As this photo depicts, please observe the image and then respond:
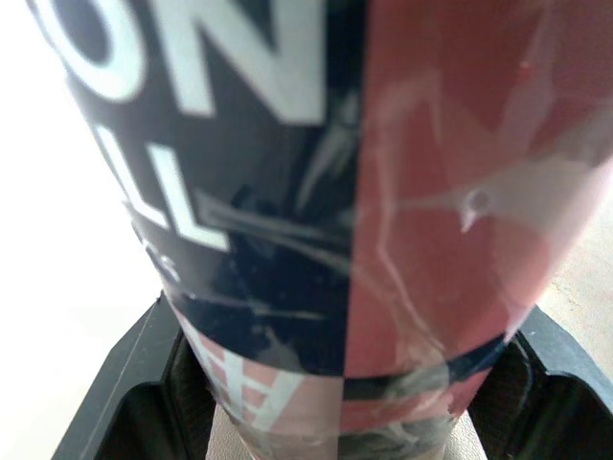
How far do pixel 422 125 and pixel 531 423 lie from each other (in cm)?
5.8

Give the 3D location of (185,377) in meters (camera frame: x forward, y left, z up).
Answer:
(0.065, 0.021, -0.026)

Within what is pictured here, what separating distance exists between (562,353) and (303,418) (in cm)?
4.3

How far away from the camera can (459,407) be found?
0.07 m

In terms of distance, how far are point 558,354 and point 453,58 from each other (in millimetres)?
54

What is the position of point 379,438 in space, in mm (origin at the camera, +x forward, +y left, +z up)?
(61, -12, -34)

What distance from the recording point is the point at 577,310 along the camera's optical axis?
4.08 inches

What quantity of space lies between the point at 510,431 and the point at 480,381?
0.034ft

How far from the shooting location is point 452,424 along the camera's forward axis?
6.8cm

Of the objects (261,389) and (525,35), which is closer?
(525,35)

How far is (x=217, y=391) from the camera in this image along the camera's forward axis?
6.6 centimetres

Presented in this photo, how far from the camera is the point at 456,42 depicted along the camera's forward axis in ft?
0.10

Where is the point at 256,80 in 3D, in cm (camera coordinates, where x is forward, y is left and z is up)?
(3.1, 0.4, 1.2)

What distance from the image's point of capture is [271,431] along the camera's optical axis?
6.2cm

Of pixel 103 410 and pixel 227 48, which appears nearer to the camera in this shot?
pixel 227 48

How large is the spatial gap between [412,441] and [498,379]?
1.9cm

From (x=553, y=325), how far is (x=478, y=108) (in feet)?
0.17

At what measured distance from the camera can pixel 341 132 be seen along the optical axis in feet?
0.11

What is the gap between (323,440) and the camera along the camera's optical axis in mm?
60

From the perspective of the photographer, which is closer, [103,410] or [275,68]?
[275,68]

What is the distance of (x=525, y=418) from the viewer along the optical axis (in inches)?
2.45
